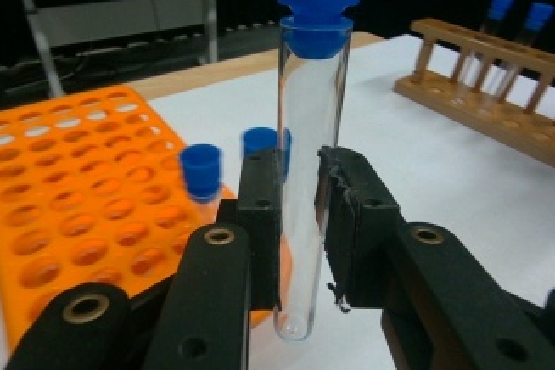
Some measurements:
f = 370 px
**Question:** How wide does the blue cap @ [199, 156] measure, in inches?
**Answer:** about 0.5 in

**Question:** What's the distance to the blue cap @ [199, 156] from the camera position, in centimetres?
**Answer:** about 14.0 cm

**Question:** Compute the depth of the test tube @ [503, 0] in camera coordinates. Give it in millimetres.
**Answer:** about 354 mm

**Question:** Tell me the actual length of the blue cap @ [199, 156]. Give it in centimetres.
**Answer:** about 2.2 cm

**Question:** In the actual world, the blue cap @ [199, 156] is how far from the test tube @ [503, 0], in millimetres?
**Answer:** about 368 mm

